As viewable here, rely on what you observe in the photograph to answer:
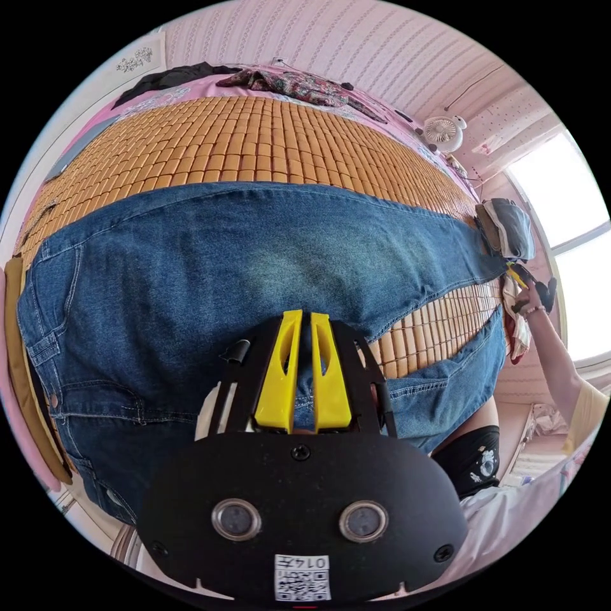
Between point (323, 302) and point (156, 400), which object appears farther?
point (323, 302)

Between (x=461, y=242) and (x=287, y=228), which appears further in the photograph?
(x=461, y=242)

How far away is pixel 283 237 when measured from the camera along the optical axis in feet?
0.567

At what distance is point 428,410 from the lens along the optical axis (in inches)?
7.61

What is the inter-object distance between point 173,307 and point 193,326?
23mm

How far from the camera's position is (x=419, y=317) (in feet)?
0.774

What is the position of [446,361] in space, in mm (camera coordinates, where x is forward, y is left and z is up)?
(229, -224, -79)

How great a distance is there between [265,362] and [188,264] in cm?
11.9

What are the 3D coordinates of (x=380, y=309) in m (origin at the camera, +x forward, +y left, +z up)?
(0.202, -0.088, 0.003)

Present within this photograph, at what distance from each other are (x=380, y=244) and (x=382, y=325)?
0.364 ft

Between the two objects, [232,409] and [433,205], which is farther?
[433,205]

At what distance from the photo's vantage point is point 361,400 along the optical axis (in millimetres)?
67

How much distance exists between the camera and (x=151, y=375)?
0.349 ft

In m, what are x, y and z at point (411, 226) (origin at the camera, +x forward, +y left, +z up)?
(0.267, -0.187, 0.152)

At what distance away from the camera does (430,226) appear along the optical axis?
0.988 ft

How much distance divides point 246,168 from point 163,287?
0.191 metres

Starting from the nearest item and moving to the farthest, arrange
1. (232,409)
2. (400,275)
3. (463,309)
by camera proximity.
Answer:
1. (232,409)
2. (400,275)
3. (463,309)

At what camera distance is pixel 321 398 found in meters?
0.069

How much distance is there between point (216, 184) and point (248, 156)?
0.090 metres

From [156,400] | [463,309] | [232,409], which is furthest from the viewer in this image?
[463,309]

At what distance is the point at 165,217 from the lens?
0.134m

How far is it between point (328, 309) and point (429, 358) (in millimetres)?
191

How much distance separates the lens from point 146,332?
10.8cm
